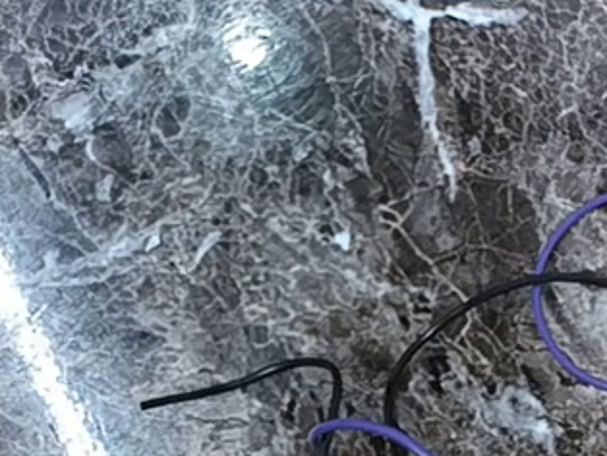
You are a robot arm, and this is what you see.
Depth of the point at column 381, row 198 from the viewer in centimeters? About 14.7 cm.
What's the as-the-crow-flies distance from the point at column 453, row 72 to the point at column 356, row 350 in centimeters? About 6.8 cm.
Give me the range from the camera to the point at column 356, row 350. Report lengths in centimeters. About 14.1 cm.
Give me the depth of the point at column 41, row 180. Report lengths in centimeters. About 16.2 cm.
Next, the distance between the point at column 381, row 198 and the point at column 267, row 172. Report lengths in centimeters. About 2.7 cm.
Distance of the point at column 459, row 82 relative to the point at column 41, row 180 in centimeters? About 10.7 cm.
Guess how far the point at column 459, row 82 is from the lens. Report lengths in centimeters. About 14.9 cm.
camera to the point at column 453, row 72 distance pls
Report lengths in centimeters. About 15.0 cm.
